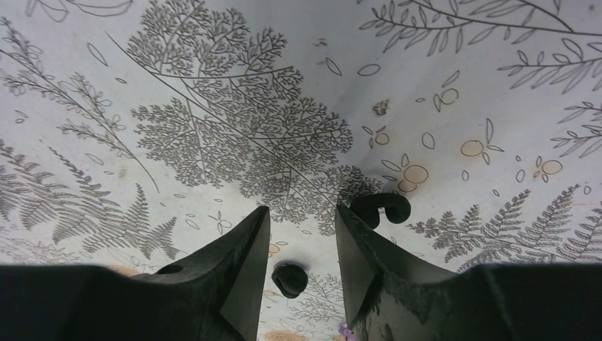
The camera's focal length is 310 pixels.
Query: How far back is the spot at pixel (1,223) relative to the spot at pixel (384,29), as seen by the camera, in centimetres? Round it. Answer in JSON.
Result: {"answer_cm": 11}
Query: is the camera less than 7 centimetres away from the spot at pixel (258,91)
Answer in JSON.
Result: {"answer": false}
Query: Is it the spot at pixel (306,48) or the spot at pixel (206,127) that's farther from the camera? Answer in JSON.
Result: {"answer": "spot at pixel (206,127)"}
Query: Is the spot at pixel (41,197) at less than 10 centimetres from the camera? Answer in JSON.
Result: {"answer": false}
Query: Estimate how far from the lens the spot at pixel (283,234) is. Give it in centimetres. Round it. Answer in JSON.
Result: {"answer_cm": 17}
